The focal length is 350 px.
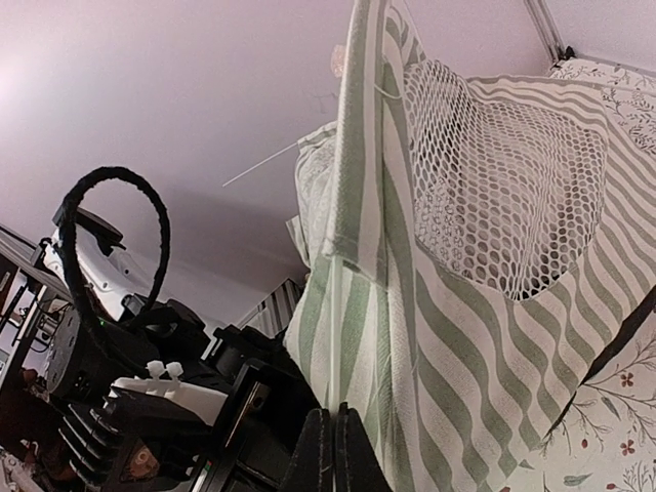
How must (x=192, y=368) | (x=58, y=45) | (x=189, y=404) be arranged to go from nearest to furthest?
(x=189, y=404)
(x=192, y=368)
(x=58, y=45)

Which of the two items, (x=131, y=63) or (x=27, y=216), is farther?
(x=27, y=216)

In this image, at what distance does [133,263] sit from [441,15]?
612 millimetres

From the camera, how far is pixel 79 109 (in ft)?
1.358

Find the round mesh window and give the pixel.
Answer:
(503,195)

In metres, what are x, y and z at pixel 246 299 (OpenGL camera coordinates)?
(-0.169, -0.114, -0.692)

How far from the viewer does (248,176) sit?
55.6 cm

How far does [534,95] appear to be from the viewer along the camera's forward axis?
1.044 ft

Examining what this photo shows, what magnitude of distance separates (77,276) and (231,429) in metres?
0.096

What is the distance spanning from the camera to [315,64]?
486 mm

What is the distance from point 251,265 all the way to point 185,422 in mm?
550

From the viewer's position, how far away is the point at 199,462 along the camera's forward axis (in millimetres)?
139

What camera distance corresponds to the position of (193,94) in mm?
462

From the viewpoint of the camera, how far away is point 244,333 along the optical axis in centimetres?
42.9

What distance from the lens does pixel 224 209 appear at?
577 millimetres

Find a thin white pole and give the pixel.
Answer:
(333, 329)

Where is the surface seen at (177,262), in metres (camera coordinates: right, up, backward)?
(-0.281, -0.035, -0.607)

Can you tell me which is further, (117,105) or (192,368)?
(117,105)

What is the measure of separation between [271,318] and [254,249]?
135 mm
